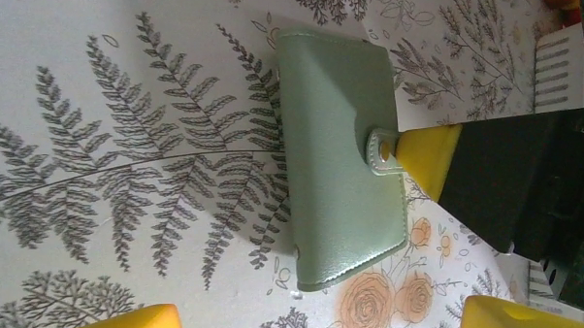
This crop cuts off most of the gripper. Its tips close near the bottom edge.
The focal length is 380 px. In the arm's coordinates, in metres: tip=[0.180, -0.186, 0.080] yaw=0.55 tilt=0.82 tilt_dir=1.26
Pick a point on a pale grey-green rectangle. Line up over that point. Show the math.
Pale grey-green rectangle: at (340, 160)
Spot straight below the gripper: (211, 277)
Error right in the image ≈ 0.047 m
Error up in the image ≈ 0.045 m
Image right, in the arm's axes = (cos(yaw), sin(yaw)) = (cos(0.55), sin(0.55)) = (0.853, 0.523)
Image up, in the arm's axes = (-sin(yaw), cos(yaw)) = (-0.523, 0.853)
Move = error right · image right + error up · image up = 0.047 · (0.853, 0.523) + 0.045 · (-0.523, 0.853) = (0.017, 0.063) m
Goal = tip + move = (0.180, -0.186) + (0.017, 0.063) = (0.197, -0.123) m
Length of the move = √(0.017² + 0.063²) = 0.065 m
Lined up already (within 0.02 m)? 0.065 ≥ 0.02, so no
